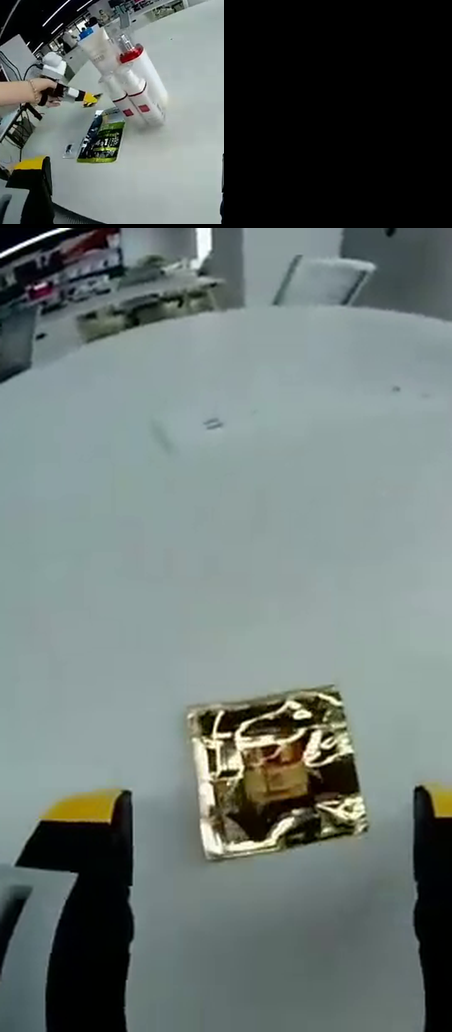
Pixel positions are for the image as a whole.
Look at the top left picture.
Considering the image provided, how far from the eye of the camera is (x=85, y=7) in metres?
4.56

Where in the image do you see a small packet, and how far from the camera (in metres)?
(69,149), 0.378 metres

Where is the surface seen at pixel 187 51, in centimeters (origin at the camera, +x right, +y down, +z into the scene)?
(21.7, -17.4, 36.9)

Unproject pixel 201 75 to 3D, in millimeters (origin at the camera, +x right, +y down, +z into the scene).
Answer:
(187, -73, 267)

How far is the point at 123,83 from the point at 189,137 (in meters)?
0.13

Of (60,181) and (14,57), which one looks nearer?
(60,181)

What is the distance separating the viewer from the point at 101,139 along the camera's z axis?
32.5 cm

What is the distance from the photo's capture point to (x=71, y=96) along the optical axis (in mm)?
401

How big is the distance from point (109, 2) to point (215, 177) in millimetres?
5866

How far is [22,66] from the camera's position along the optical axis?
384.9cm

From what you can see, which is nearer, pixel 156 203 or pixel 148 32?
pixel 156 203

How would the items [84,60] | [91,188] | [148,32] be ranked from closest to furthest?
[91,188] < [148,32] < [84,60]

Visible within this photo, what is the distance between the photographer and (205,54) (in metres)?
0.30

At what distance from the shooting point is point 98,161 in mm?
284

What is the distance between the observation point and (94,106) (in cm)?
46.9

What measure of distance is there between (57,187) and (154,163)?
0.23 m

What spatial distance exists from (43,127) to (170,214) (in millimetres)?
640

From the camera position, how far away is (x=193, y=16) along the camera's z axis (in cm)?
58.1
